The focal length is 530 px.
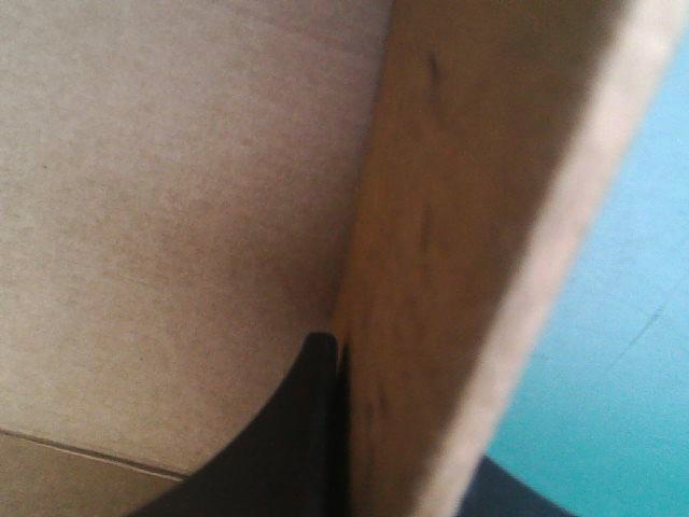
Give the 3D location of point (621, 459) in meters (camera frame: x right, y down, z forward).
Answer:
(0.094, 0.077, 0.182)

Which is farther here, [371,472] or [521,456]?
[521,456]

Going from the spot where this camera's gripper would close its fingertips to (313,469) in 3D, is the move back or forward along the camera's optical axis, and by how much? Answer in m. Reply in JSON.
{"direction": "back", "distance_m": 0.052}

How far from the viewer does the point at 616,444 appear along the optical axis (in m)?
0.180

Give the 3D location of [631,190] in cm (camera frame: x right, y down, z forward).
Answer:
(8.5, -1.3, 15.9)

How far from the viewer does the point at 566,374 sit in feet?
0.572

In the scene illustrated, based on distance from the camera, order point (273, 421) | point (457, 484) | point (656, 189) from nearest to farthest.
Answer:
point (457, 484)
point (273, 421)
point (656, 189)

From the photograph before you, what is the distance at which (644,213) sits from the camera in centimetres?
16.0

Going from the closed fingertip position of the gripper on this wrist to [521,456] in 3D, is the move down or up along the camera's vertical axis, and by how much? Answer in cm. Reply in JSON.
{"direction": "down", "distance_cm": 4.4}

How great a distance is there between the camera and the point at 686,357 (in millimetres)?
172

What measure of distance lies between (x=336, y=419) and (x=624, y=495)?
14.1 centimetres

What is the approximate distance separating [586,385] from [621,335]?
0.020 m

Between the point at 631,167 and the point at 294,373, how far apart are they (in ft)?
0.392

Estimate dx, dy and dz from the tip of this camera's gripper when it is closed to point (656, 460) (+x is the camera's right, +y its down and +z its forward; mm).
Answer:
(105, 45, 59)

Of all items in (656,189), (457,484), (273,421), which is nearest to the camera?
(457,484)

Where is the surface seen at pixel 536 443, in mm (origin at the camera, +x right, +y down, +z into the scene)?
(65, 71, 181)

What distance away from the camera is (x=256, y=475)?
6.8cm

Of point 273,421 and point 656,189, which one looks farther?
point 656,189

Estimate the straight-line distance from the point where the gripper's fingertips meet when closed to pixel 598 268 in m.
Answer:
0.091

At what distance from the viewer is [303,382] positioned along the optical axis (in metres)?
0.095

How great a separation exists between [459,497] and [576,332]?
126 mm

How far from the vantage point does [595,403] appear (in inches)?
6.95

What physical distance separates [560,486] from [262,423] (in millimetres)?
147

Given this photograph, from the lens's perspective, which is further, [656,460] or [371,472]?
[656,460]

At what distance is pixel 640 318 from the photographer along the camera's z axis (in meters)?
0.170

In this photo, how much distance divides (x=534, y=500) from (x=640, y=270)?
125 mm

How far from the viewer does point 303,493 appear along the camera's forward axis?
0.207 feet
